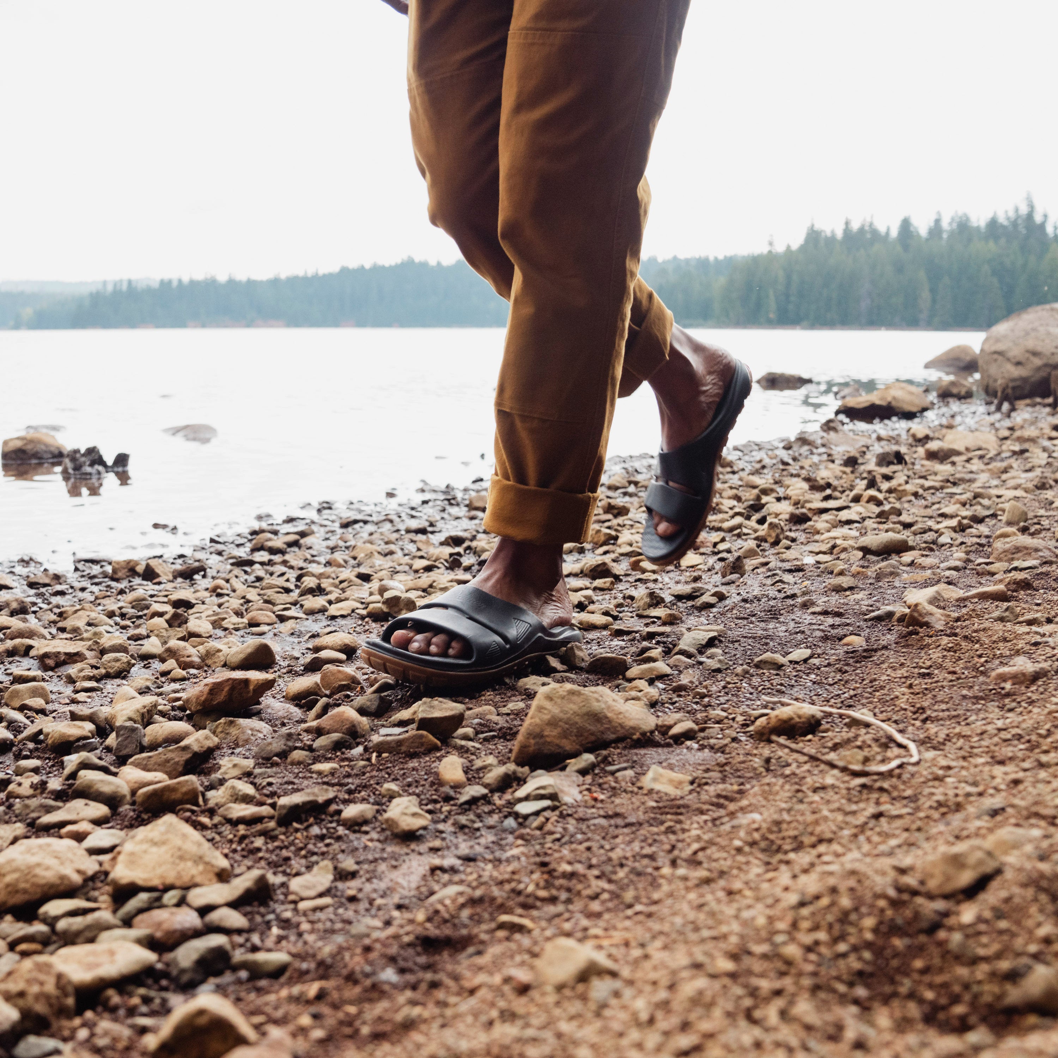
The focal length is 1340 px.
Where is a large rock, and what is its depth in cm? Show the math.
Position in the image: (577, 723)
Edges: (517, 736), (649, 710)
Apparent size = sqrt((649 - 517)**2 + (736 - 710)**2) = 135 px
Physical size ~ 14.7 cm
Depth = focal length * physical size / apparent size = 1340 * 14.7 / 135 = 145.9 cm
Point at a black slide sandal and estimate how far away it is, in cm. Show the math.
Position in the image: (474, 626)
Edges: (360, 652), (573, 628)
Apparent size = sqrt((573 - 360)**2 + (652 - 628)**2) = 214 px
Physical size ~ 27.0 cm
Depth = focal length * physical size / apparent size = 1340 * 27.0 / 214 = 169.1 cm
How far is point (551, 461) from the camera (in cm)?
164.8
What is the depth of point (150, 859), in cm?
126.5
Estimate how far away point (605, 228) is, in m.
1.592
